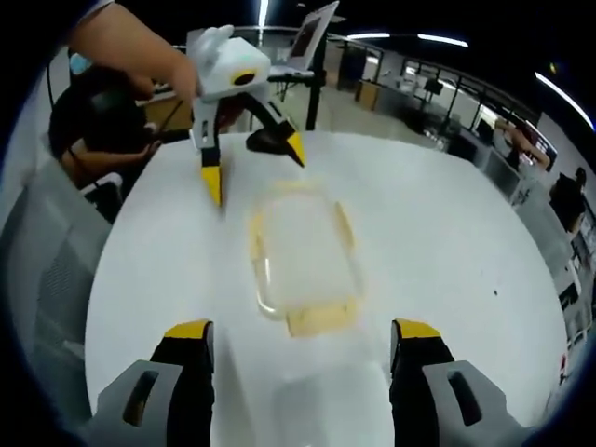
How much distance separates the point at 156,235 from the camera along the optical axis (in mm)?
207

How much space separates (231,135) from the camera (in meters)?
0.413

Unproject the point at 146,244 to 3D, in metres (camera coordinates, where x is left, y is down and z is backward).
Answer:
(0.197, 0.020, -0.195)

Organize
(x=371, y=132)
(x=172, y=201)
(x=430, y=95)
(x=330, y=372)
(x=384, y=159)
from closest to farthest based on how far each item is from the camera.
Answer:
(x=330, y=372), (x=172, y=201), (x=384, y=159), (x=371, y=132), (x=430, y=95)

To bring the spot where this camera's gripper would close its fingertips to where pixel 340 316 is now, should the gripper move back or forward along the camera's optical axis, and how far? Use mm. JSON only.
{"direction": "forward", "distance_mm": 45}

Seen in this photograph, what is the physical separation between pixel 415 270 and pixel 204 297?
9.68 inches

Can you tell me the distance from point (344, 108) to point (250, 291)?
4386 millimetres

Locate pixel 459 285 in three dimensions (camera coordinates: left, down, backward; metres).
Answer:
(-0.225, 0.080, -0.204)

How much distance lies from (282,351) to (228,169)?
0.286m

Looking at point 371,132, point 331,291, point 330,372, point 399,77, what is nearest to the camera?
point 330,372

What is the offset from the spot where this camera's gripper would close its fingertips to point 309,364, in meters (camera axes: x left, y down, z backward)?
(0.004, 0.062, -0.013)

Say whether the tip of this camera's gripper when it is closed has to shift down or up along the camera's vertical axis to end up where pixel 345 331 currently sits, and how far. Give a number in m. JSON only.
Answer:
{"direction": "down", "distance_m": 0.041}

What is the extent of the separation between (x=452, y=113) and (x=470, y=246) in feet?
16.843

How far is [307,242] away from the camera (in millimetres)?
228

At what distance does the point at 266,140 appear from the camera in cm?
35.1

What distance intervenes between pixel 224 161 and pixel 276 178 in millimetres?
111

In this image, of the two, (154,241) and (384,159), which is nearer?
(154,241)

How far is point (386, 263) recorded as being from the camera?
221mm

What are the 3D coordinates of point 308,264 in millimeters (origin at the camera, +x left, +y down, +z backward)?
(-8, 38, -208)

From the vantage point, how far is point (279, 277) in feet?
0.638

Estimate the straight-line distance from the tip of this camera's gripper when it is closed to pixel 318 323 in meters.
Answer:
0.050

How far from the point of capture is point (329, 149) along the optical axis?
0.403m

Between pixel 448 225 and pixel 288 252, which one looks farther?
pixel 448 225

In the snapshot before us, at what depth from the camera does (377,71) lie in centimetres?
360.3

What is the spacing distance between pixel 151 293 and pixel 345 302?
20.6cm

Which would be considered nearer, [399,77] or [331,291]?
[331,291]

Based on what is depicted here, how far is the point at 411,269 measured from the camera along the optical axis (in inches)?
8.54
